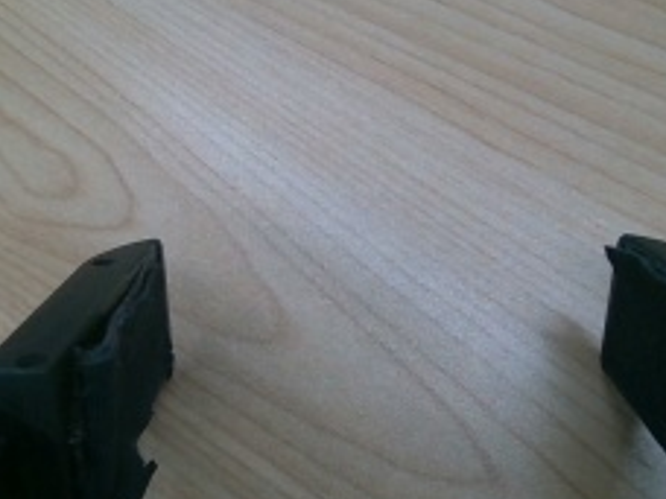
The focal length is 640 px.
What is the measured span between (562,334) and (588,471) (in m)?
0.022

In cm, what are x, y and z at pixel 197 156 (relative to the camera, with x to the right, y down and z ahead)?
(-2.7, -1.9, 12.5)

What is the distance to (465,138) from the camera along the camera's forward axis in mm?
127

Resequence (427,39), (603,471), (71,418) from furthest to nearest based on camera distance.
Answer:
(427,39) > (603,471) > (71,418)

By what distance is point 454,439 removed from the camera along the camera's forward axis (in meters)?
0.099

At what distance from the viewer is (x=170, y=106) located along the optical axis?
0.431ft

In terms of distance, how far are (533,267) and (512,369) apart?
2.0cm

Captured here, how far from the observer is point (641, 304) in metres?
0.080

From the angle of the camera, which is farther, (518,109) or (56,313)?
(518,109)

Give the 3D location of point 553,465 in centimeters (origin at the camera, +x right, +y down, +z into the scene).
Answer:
(3.4, 3.3, 9.7)

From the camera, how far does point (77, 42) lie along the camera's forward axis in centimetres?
14.1

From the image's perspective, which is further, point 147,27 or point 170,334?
point 147,27

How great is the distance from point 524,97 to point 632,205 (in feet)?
0.103

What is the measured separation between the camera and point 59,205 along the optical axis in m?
0.120

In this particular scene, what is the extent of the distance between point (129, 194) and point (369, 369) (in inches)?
2.22

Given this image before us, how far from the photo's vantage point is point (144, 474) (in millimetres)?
96

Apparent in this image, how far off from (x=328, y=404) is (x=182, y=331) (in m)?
0.028

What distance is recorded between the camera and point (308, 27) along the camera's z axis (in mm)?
142

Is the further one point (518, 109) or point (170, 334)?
point (518, 109)

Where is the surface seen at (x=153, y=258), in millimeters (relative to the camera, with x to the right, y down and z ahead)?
(-24, 1, 86)

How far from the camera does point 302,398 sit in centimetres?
10.3

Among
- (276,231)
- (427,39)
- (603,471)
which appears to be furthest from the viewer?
(427,39)

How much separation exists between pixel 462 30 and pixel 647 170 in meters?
0.050
